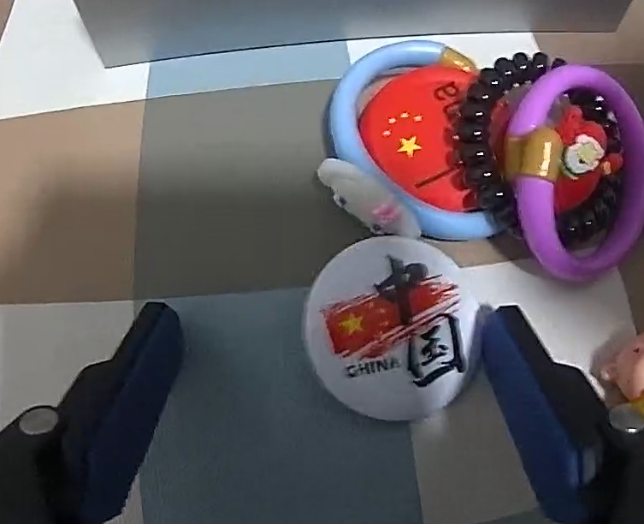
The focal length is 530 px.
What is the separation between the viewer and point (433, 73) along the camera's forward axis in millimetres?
132

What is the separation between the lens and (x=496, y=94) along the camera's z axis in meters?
0.12

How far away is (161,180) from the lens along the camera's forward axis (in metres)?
0.14

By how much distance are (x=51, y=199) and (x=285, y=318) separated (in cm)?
7.4

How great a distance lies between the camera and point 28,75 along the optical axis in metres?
0.15

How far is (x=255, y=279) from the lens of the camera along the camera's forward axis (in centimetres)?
12.6

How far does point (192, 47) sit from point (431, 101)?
0.241 feet

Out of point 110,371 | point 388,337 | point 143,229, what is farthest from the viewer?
point 143,229

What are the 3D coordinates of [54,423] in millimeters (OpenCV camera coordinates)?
(-42, 27, 73)

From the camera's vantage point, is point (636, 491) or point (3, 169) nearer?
point (636, 491)

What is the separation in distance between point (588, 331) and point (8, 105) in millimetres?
183

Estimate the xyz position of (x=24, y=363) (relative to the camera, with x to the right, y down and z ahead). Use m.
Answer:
(-0.076, 0.028, 0.119)

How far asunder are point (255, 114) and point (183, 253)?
0.146ft

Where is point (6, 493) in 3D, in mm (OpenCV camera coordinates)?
(-43, 34, 59)

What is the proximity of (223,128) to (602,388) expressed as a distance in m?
0.12

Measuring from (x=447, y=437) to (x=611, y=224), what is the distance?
6.8 cm

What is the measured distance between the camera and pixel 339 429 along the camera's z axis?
0.12 m

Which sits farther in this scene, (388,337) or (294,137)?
(294,137)

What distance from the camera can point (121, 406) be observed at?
85mm

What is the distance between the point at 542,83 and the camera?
0.362 ft

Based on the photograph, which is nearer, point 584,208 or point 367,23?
point 584,208

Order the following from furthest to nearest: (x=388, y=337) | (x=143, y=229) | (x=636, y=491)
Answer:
(x=143, y=229)
(x=388, y=337)
(x=636, y=491)

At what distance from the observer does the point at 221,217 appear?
0.13m
